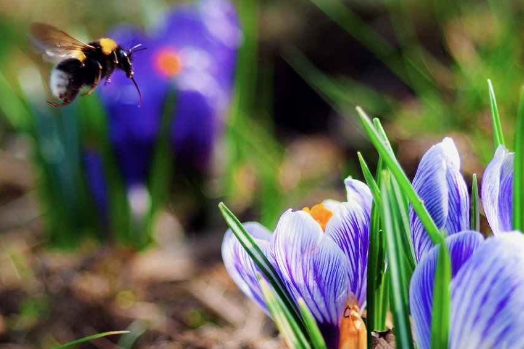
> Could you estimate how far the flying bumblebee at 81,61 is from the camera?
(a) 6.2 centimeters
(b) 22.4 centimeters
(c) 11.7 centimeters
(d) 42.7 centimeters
b
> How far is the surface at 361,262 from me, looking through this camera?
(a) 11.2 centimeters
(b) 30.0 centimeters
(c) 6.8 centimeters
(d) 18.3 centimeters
d
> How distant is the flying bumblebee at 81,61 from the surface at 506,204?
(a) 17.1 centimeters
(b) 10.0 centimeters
b
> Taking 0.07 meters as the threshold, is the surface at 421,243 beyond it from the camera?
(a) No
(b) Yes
b
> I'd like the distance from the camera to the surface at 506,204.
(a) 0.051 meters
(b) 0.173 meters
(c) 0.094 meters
b
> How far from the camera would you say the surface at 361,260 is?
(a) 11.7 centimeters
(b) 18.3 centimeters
b
